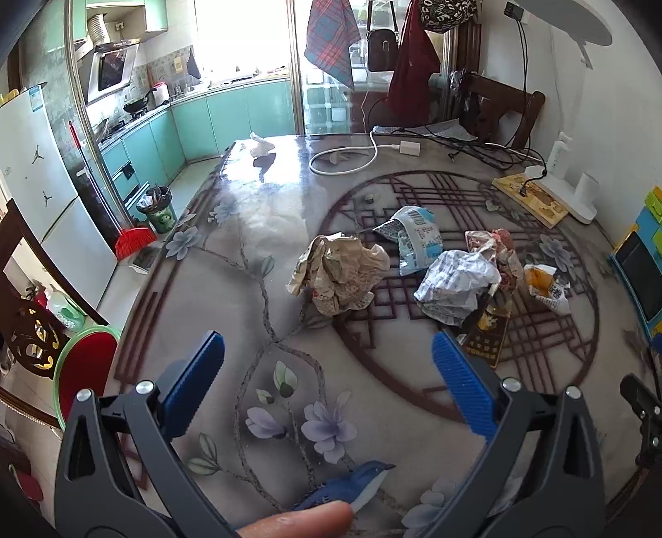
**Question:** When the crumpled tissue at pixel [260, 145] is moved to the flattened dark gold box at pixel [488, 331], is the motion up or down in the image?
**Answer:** down

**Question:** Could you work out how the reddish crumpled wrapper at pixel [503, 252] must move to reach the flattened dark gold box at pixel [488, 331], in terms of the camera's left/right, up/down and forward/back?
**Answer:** left 2.1 centimetres / down 7.4 centimetres / back 0.9 centimetres

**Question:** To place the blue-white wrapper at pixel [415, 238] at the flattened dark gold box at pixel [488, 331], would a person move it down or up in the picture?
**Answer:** down

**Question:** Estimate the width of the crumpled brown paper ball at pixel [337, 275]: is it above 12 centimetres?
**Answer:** nope

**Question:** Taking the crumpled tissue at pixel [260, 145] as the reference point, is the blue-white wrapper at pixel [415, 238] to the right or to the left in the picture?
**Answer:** right

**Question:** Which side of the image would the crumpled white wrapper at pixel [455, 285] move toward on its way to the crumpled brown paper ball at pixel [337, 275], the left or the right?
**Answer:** left

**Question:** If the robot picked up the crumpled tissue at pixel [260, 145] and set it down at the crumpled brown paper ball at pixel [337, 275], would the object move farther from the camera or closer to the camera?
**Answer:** closer

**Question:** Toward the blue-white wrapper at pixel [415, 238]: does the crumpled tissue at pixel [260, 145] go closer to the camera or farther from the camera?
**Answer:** closer

